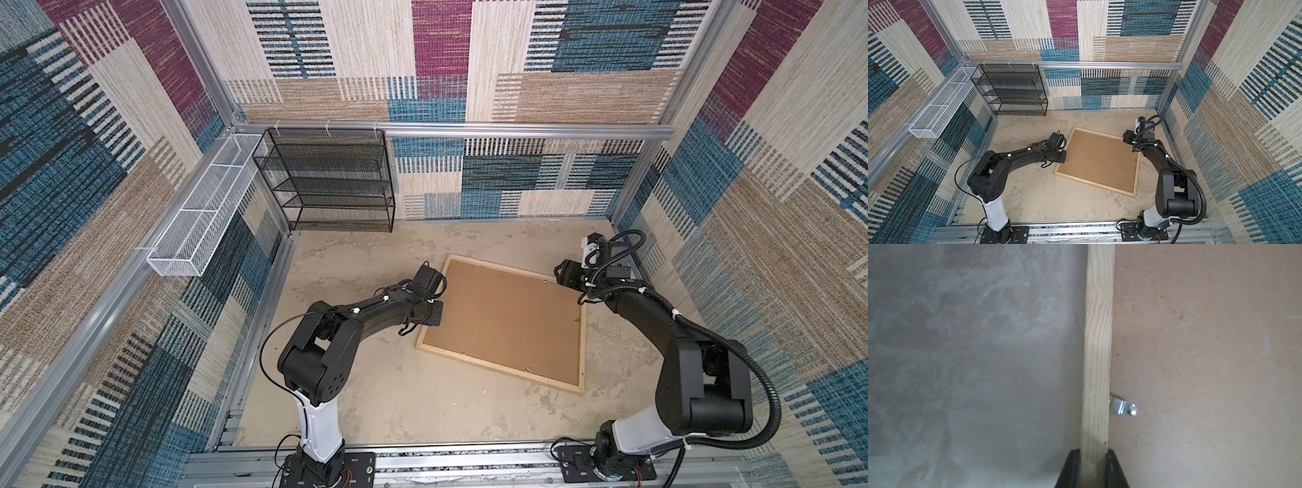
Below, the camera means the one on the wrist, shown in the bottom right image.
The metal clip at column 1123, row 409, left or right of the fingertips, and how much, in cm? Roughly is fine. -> right by 2 cm
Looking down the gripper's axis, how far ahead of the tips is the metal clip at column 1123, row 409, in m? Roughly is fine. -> 0.02 m
